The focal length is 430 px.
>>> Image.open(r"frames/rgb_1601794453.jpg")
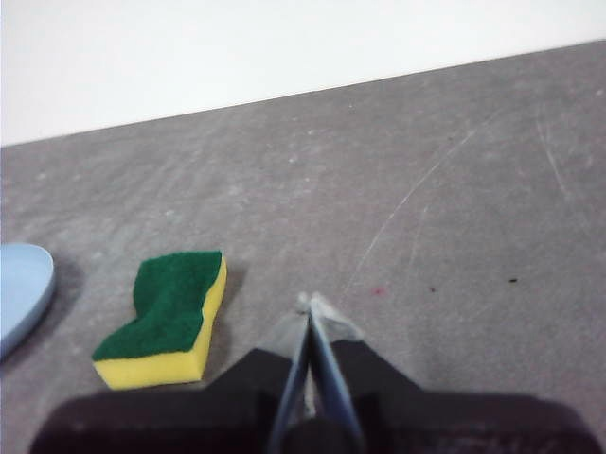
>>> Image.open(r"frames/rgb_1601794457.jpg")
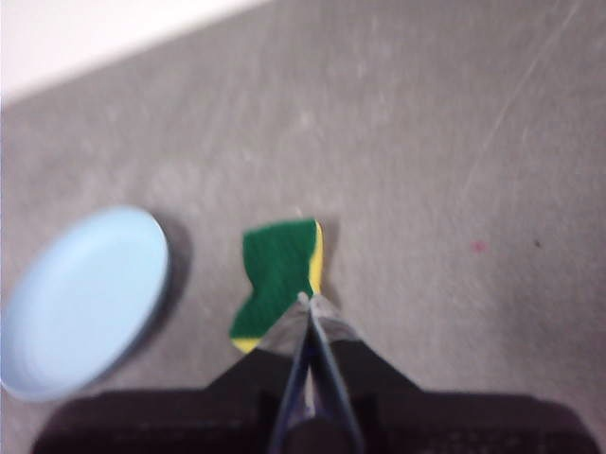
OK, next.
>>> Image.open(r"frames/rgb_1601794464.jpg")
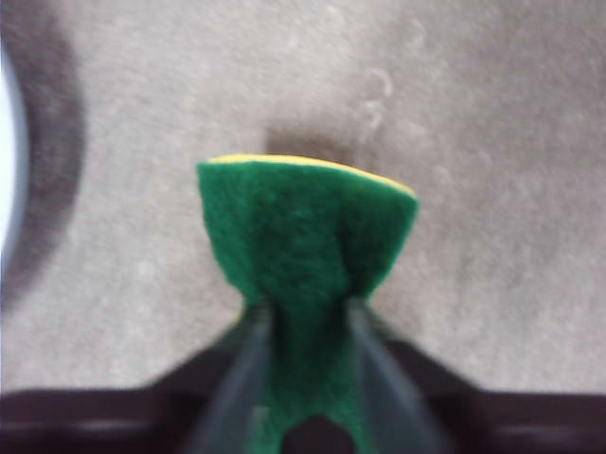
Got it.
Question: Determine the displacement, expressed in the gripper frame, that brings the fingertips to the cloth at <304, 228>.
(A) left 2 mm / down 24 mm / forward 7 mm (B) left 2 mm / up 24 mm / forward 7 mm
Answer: (B) left 2 mm / up 24 mm / forward 7 mm

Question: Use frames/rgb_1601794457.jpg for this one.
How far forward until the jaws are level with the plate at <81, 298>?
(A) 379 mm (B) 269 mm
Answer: (B) 269 mm

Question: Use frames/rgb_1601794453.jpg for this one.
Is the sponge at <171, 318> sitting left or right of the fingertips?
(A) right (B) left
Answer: (B) left

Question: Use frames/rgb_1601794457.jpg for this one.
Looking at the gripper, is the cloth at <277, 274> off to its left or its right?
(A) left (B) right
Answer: (A) left

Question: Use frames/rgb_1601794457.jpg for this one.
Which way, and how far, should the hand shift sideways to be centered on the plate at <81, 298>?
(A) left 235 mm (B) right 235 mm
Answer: (A) left 235 mm

